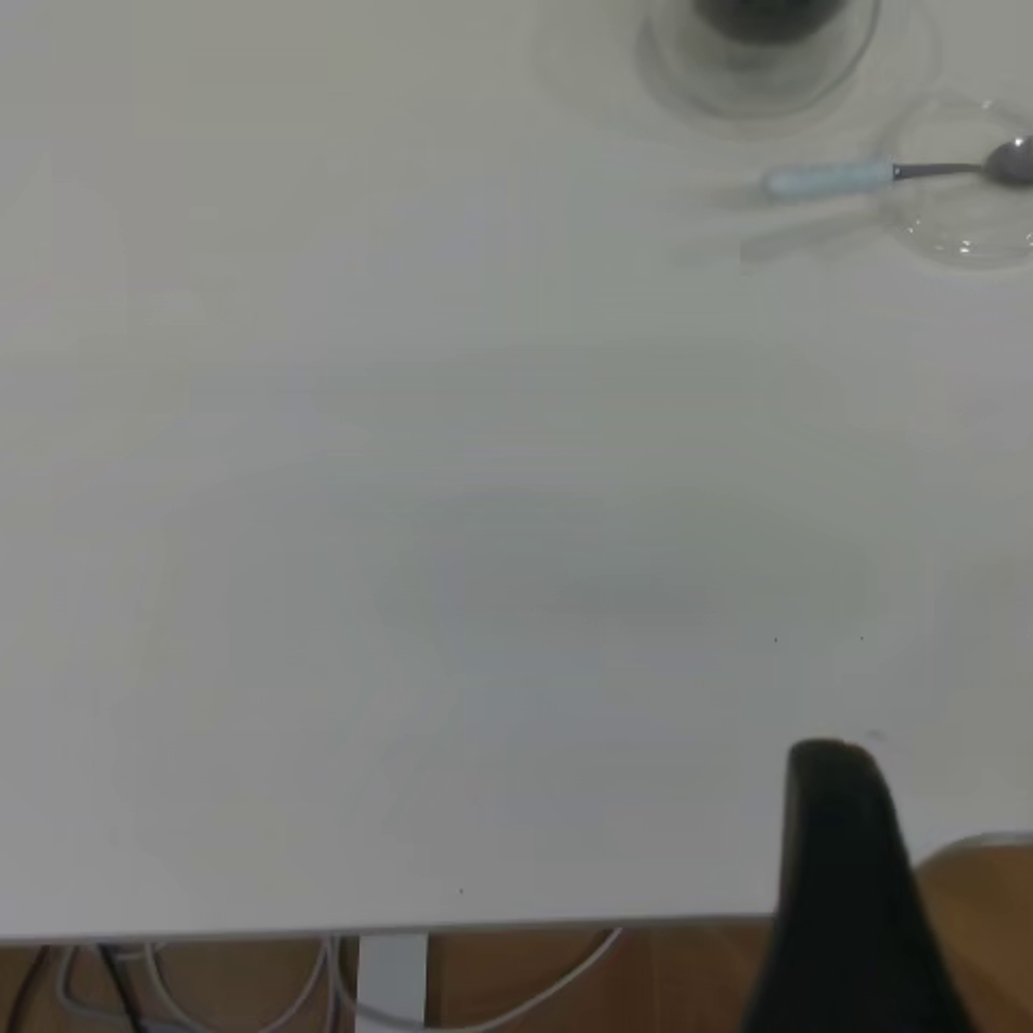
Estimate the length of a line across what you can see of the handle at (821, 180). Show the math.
Real size ≈ 5.7 cm
Edge pixels: (762, 186), (893, 175)
Size in the image = sqrt((893 - 762)^2 + (186 - 175)^2) = 131 px
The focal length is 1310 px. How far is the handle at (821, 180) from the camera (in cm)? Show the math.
Depth = focal length * real size / size in the image = 1310 * 5.7 / 131 = 57.0 cm
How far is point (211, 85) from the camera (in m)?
0.603
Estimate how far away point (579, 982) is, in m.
1.322
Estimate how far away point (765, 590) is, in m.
0.499
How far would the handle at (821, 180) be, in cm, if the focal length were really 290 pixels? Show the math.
Depth = focal length * real size / size in the image = 290 * 5.7 / 131 = 12.6 cm
